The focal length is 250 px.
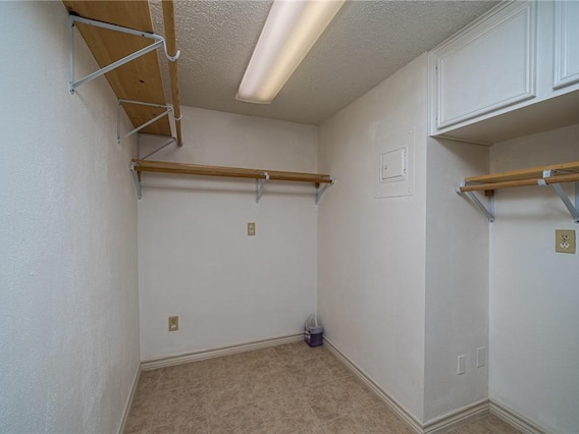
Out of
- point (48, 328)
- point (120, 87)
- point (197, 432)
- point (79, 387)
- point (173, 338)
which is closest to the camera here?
point (48, 328)

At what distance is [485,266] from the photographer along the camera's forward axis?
176cm

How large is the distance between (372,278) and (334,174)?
1062mm

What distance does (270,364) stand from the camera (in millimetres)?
2270

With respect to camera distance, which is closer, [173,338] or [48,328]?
[48,328]

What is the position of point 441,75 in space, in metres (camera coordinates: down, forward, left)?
(-0.84, 1.51, -0.90)

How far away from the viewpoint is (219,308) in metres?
2.40

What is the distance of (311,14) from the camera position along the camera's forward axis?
1115mm

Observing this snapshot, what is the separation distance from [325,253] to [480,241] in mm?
1313

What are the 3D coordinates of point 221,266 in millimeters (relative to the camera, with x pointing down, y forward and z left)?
(482, 2422, 662)

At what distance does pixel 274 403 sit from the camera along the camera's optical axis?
1.80 metres

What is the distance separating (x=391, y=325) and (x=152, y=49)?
2079 millimetres

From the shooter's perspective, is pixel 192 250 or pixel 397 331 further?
pixel 192 250

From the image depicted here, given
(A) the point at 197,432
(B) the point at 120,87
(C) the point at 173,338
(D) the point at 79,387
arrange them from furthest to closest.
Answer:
(C) the point at 173,338
(A) the point at 197,432
(B) the point at 120,87
(D) the point at 79,387

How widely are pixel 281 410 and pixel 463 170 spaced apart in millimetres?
2050

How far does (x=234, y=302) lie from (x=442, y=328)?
1.74 metres

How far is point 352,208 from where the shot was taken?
2235 millimetres

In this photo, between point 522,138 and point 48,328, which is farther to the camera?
point 522,138

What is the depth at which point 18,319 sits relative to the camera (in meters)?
0.61

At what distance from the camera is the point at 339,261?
2.40m

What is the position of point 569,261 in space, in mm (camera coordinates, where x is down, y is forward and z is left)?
(245, 1413, -1542)

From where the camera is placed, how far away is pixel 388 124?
6.04 feet

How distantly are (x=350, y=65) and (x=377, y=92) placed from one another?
369 mm
